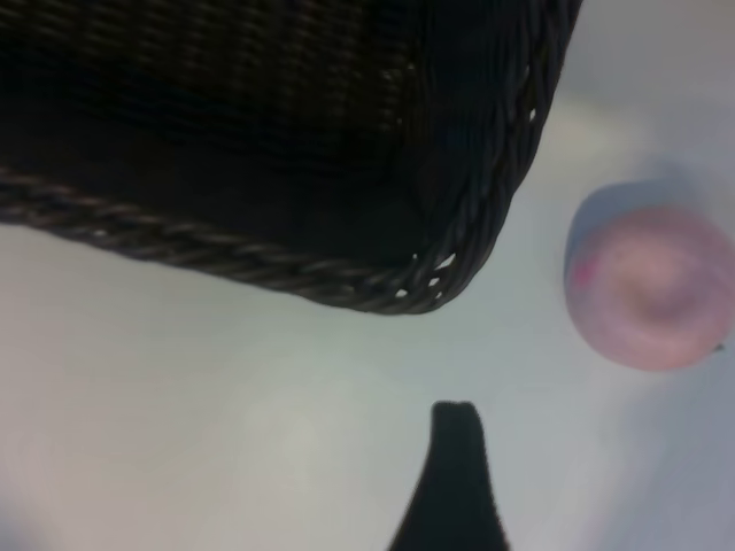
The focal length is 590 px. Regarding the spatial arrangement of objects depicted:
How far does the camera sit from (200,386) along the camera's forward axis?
0.726ft

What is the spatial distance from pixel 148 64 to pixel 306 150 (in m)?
0.066

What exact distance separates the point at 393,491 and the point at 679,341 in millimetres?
112

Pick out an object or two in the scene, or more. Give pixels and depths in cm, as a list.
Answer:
- peach (651, 287): 19.1 cm

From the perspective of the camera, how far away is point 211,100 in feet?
0.707

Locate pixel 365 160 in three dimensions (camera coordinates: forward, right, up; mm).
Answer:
(213, -2, 37)

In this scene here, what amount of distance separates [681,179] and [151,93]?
0.639 feet

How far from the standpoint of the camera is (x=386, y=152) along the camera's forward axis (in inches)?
8.38

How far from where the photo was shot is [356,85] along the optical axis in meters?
0.214

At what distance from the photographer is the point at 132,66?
0.216 m

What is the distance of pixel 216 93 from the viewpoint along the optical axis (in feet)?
0.707

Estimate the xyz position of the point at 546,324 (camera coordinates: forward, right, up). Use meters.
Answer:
(0.217, 0.064, -0.023)

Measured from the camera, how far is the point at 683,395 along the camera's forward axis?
8.51 inches

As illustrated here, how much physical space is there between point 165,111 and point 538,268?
0.147 meters

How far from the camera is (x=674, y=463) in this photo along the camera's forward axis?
21.6 centimetres
